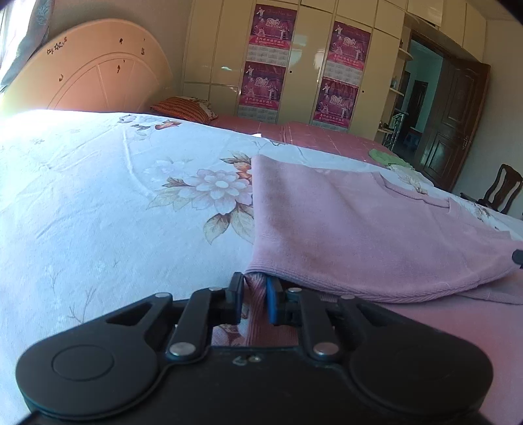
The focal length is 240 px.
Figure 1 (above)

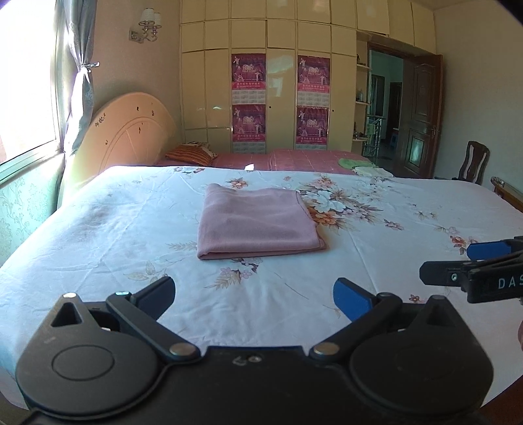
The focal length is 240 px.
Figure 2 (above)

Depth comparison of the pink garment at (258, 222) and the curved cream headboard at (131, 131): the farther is the curved cream headboard.
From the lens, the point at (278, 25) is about 204.5 centimeters away.
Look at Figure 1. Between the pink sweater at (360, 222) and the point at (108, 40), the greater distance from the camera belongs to the point at (108, 40).
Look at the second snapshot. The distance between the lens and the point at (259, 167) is 191.5 centimeters.
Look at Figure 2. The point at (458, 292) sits 32.6 centimeters from the camera.
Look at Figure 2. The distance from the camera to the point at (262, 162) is 204.9 centimeters.
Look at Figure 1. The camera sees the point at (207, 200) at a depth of 22.6 centimeters.
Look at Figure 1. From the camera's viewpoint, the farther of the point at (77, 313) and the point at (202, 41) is the point at (202, 41).
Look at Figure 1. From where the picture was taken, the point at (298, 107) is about 214.6 centimeters away.
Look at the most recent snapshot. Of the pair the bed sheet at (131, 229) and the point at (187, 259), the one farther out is the bed sheet at (131, 229).
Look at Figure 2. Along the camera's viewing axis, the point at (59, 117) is 79.5 centimeters out.
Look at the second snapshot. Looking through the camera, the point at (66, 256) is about 38.2 centimeters away.
